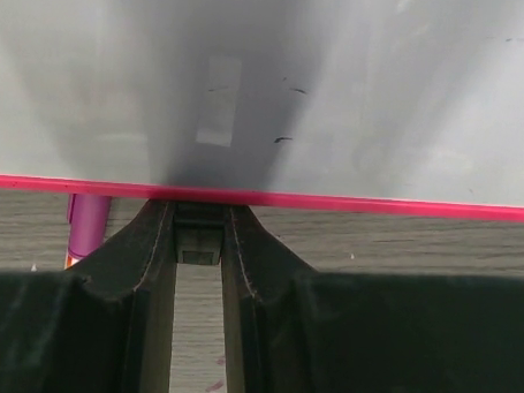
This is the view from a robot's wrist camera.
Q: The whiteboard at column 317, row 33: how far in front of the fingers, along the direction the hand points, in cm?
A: 0.5
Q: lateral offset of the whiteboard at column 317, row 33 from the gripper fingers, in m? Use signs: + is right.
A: +0.028
